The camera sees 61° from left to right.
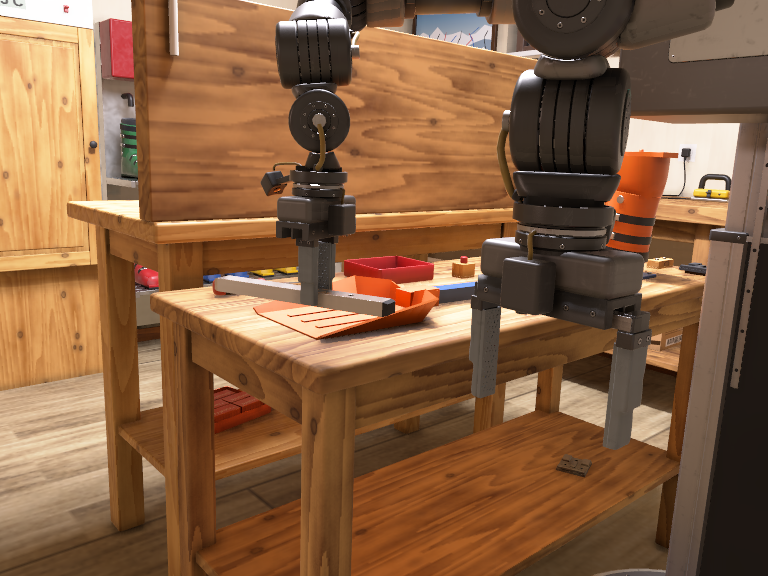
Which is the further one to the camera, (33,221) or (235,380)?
(33,221)

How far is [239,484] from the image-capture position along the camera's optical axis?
1.99 metres

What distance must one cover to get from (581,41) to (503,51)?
11.725 ft

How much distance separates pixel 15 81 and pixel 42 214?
504 mm

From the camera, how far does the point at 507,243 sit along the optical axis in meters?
0.48

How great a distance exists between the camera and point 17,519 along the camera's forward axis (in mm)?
1759

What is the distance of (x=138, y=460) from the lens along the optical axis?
1713 mm

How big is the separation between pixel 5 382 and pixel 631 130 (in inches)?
119.85

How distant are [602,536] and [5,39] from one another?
263.2cm

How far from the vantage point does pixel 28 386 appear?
2.72 metres

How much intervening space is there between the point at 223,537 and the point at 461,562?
18.32 inches

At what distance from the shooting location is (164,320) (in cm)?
133.4

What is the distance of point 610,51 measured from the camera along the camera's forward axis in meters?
0.45

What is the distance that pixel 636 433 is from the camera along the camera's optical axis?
2469 mm

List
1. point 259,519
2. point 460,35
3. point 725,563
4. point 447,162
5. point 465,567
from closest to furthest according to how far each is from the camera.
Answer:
point 725,563, point 465,567, point 259,519, point 447,162, point 460,35

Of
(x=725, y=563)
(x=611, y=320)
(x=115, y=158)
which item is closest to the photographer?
(x=611, y=320)

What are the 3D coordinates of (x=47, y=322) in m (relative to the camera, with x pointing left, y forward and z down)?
(1.412, 2.735, 0.145)

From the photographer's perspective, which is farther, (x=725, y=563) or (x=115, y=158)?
(x=115, y=158)

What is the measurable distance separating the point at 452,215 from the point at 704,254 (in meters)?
1.18

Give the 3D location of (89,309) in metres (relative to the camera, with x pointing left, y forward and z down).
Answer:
(1.283, 2.838, 0.094)

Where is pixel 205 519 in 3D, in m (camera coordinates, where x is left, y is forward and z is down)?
(0.338, 1.235, 0.439)

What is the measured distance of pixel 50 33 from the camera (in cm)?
249.5

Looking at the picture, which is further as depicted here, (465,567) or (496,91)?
(496,91)
